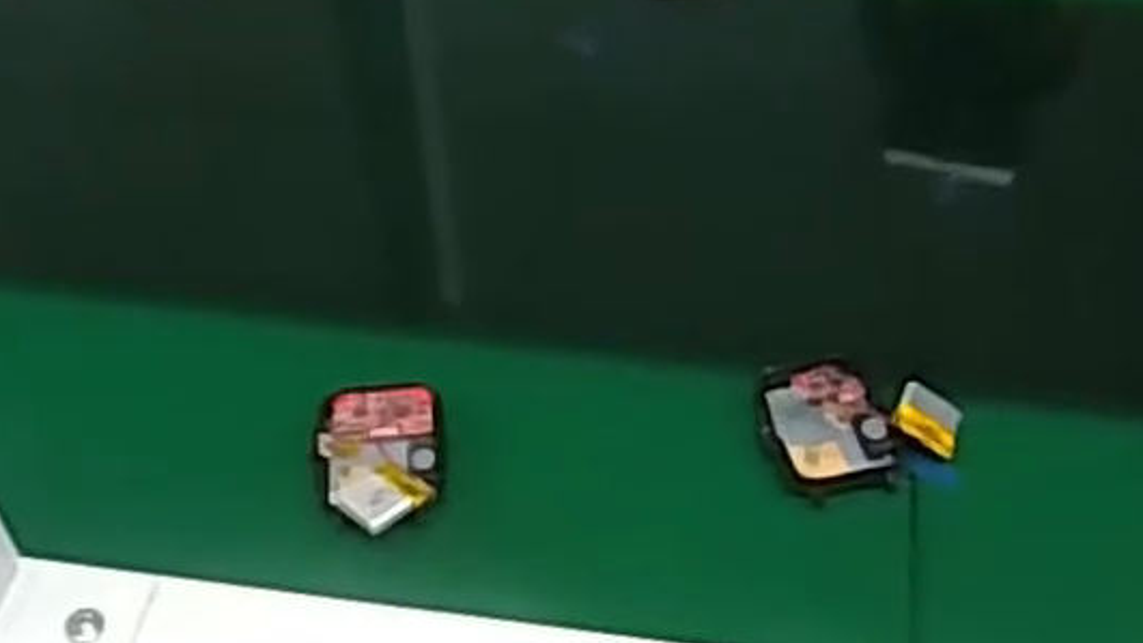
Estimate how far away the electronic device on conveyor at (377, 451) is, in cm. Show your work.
Edges: (376, 386), (376, 538)
True span ≈ 4.5 cm
Span in pixels = 538 − 386 = 152 px
Focal length ≈ 1530 px
Distance from the camera = focal length × true span ÷ span in pixels = 1530 × 4.5 ÷ 152 = 45.3 cm
